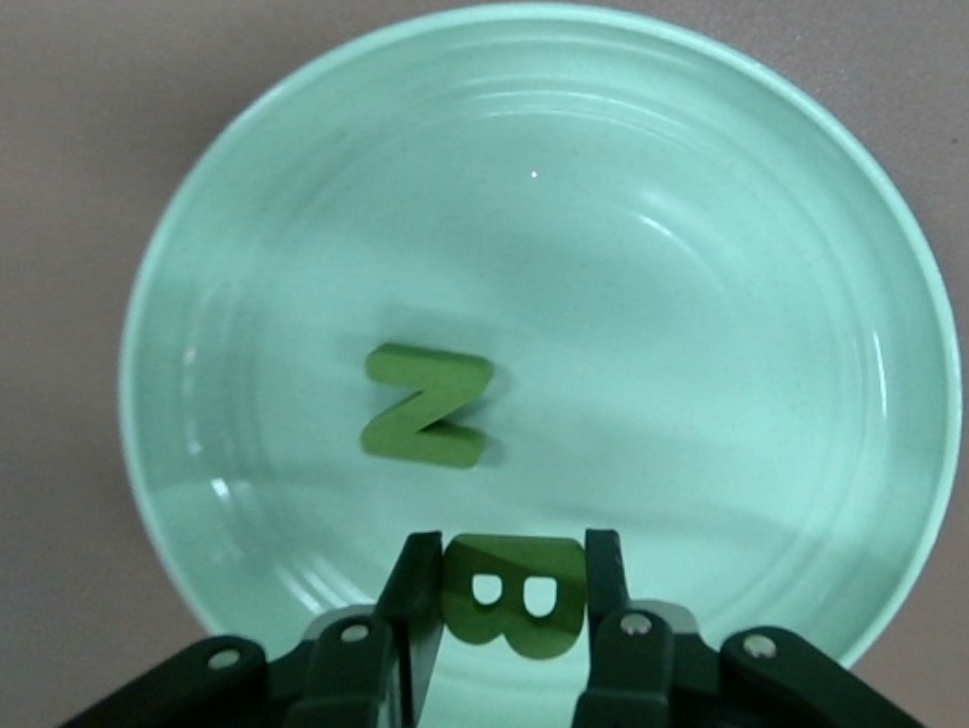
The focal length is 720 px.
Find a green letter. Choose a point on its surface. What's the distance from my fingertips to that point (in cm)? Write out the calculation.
Where the fingertips would meet: pixel (512, 570), depth ≈ 16.4 cm
Green letter: pixel (413, 432), depth ≈ 18.5 cm
Forward = object depth - fingertip depth = 18.5 - 16.4 = 2.1 cm
Right of the fingertips ≈ -2.7 cm
Down from the fingertips ≈ -2.8 cm
Total distance = sqrt(forward^2 + right^2 + down^2) = sqrt(2.1^2 + (-2.7)^2 + (-2.8)^2) = 4.4 cm
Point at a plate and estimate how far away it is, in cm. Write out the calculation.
Position in the image: (581, 198)
Opposite edges: (128, 326), (955, 336)
Size in pixels = sqrt((955 - 128)^2 + (336 - 326)^2) = 827 px
Physical size ≈ 18.9 cm
Distance from the camera = focal length * physical size / size in pixels = 720 * 18.9 / 827 = 16.5 cm
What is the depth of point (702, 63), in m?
0.151
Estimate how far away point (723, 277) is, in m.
0.178
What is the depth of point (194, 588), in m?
0.181
